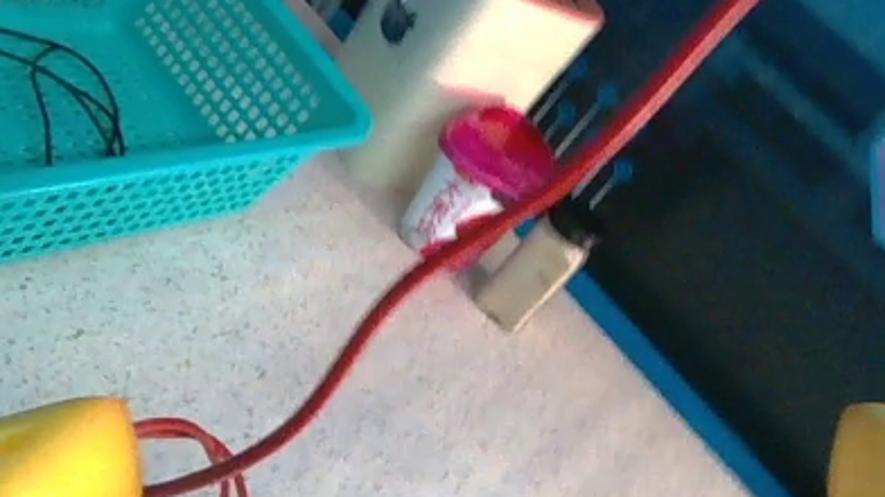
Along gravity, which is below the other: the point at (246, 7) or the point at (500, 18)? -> the point at (246, 7)
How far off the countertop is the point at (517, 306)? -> 0.025 m
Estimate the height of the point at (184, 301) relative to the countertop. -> 0.000 m
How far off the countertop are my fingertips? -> 0.324 m
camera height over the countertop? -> 0.389 m
